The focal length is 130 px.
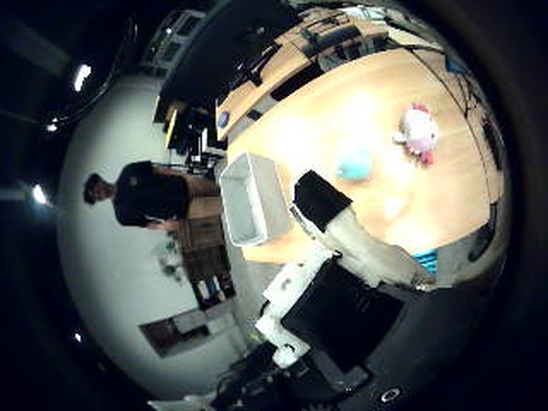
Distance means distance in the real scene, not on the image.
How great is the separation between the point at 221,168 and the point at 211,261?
6.059 feet

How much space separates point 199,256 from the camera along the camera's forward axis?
2002mm

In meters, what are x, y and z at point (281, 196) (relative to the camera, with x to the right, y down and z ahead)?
(0.038, -0.025, 0.525)

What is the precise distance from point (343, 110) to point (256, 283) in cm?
225.0

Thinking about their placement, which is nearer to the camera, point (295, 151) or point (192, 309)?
point (295, 151)

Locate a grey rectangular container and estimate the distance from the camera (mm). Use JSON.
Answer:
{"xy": [250, 197], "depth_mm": 682}

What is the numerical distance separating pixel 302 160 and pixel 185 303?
2.918 m

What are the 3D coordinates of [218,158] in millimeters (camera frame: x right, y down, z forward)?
(-1077, -872, 2384)

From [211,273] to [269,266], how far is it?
123.7cm

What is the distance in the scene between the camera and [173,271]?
173.6 centimetres

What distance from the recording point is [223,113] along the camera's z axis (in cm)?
72.3

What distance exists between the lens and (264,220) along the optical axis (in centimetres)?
41.2

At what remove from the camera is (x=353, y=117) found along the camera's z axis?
345 mm

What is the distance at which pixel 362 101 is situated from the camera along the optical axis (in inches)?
12.37

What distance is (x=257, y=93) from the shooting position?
0.556 meters

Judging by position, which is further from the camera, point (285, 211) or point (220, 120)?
point (220, 120)

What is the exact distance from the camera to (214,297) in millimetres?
2005
